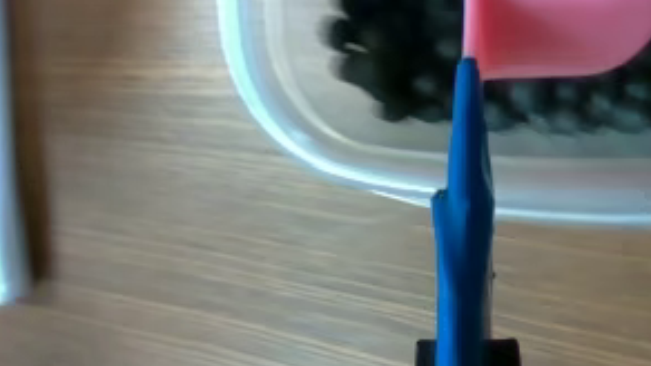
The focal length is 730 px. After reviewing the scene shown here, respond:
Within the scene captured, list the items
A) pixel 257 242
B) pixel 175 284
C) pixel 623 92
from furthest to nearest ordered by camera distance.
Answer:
pixel 175 284, pixel 257 242, pixel 623 92

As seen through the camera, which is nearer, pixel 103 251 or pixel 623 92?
pixel 623 92

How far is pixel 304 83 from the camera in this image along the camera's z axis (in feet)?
0.590

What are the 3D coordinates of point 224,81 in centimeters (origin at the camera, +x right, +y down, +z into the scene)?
(-3.5, -3.7, 27.5)

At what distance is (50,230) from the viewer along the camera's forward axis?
13.32 inches

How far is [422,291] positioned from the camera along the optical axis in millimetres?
240

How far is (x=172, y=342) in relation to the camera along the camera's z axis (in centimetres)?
30.7

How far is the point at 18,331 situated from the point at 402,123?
0.248 metres

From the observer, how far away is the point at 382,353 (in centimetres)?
25.2

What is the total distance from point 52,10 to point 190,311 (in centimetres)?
13.6

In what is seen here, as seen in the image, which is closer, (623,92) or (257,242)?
(623,92)

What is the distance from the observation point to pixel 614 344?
0.205m

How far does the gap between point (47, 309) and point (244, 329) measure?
0.108 meters

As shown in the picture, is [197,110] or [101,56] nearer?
[197,110]

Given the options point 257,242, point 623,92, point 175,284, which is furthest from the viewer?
point 175,284

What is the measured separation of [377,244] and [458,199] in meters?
0.155

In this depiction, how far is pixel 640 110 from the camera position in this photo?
0.160 m

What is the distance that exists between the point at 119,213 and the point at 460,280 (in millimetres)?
246

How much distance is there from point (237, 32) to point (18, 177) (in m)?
0.204

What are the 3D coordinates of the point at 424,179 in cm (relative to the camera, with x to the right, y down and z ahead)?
(2.2, -0.1, 15.8)

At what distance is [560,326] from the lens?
21.4 centimetres

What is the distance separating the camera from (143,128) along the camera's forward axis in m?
0.301

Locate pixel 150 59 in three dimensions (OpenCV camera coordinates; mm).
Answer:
(-65, -48, 294)
